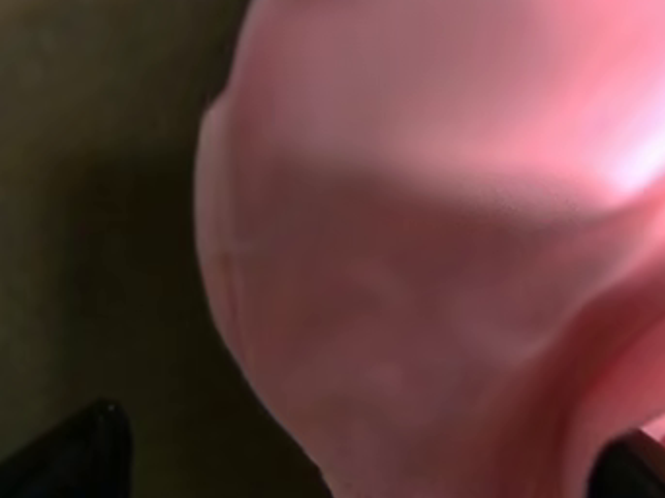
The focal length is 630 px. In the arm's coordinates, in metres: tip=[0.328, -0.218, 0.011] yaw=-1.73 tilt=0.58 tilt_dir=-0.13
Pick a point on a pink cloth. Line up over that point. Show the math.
Pink cloth: pixel (576, 181)
Going straight down, the gripper lands at: (332, 435)
Offset right in the image: about 0.037 m
Offset up in the image: about 0.038 m
Image right, in the arm's axes = (cos(yaw), sin(yaw)) = (cos(-1.73), sin(-1.73)) = (-0.159, -0.987)
Image up, in the arm's axes = (-sin(yaw), cos(yaw)) = (0.987, -0.159)
Move = offset right * image right + offset up * image up = 0.037 * (-0.159, -0.987) + 0.038 * (0.987, -0.159) = (0.032, -0.043) m
New position = tip + move = (0.328, -0.218) + (0.032, -0.043) = (0.360, -0.261) m
Length of the move = sqrt(0.032^2 + (-0.043)^2) = 0.054 m
Lined up to begin with (within 0.02 m)? 0.054 >= 0.02, so no
